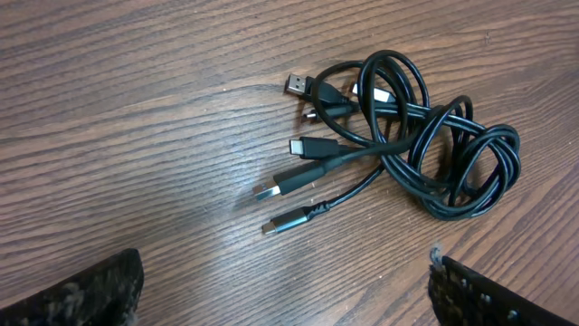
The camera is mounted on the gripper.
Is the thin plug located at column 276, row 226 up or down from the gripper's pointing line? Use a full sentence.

In the gripper's frame, the vertical direction toward the thin plug located at column 276, row 226 is down.

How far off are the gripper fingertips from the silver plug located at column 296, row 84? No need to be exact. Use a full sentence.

Right now, the silver plug located at column 296, row 84 is 14 centimeters from the gripper tips.

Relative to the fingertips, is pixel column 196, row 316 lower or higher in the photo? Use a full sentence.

Pixel column 196, row 316 is lower in the photo.

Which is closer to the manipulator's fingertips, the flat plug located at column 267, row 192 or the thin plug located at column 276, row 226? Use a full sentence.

In the comparison of the flat plug located at column 267, row 192 and the thin plug located at column 276, row 226, the gripper's nearest is the flat plug.

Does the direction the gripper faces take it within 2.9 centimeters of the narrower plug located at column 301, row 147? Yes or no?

yes

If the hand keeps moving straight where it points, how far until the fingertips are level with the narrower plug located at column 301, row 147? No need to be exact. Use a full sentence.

For the fingertips to be even with the narrower plug located at column 301, row 147, the arm must advance 7 centimeters.

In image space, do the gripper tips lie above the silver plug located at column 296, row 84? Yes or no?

No.

